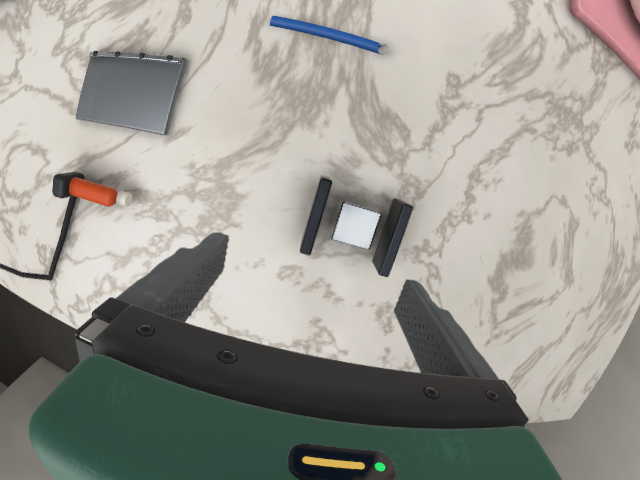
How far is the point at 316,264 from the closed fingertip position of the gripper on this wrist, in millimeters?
233

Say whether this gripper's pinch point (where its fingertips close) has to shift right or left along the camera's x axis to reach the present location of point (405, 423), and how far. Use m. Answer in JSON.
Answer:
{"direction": "right", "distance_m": 0.022}

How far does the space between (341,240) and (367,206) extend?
0.053m

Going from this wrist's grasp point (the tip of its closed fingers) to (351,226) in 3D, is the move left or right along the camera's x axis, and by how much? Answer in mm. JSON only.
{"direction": "right", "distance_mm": 40}

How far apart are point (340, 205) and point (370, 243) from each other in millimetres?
58

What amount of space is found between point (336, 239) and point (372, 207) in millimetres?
61

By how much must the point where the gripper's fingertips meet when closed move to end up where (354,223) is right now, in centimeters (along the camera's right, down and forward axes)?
(4.4, -4.1, 17.7)

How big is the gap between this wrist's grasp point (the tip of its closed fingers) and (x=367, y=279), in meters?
0.252

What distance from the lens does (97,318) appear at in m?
0.072

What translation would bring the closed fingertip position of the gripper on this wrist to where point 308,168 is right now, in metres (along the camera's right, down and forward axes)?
(-0.011, -0.112, 0.199)

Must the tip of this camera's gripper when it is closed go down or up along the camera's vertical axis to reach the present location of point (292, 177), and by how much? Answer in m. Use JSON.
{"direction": "up", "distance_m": 0.101}

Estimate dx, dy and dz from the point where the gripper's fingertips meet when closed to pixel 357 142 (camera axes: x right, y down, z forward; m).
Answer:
(0.051, -0.145, 0.190)

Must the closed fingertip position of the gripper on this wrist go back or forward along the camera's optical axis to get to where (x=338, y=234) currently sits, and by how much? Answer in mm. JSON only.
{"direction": "forward", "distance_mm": 181}

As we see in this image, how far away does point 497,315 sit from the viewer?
0.446 meters

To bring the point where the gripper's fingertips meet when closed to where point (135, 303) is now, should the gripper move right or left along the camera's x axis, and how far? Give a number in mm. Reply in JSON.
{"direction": "left", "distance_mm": 56}

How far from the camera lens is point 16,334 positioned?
1465 mm

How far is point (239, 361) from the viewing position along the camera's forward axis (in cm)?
6.3

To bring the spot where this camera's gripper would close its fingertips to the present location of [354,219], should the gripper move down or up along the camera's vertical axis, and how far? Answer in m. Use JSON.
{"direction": "up", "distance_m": 0.046}

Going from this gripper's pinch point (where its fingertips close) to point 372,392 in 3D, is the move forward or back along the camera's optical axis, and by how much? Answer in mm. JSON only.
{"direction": "back", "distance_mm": 120}

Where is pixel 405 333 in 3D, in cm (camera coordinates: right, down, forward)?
(4.8, 5.3, 16.3)
